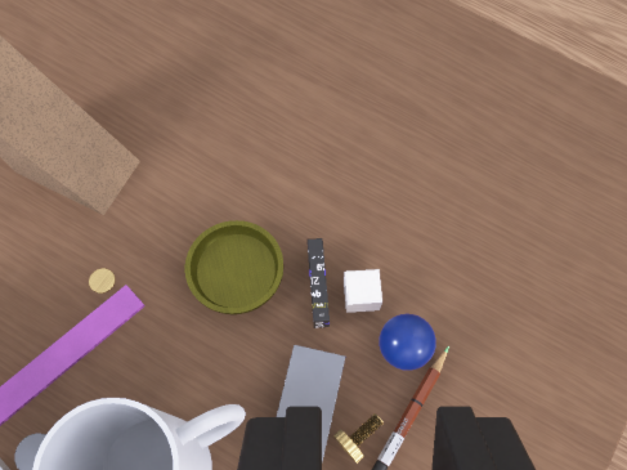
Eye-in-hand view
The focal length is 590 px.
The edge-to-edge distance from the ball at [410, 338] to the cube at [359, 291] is 13 mm.
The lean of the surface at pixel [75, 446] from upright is 0 deg.
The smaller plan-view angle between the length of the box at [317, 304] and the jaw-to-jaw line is 85 deg.
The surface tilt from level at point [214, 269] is 0 deg.
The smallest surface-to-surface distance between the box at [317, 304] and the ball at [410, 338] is 37 mm.
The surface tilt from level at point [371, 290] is 0 deg.
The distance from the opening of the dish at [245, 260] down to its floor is 11 mm.
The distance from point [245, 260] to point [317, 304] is 71 mm.
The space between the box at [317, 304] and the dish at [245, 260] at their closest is 19 mm.
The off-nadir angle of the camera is 23 deg.
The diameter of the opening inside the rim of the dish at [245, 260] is 65 mm.
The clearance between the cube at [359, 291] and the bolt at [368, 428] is 76 mm.
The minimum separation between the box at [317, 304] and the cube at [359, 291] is 14 mm.
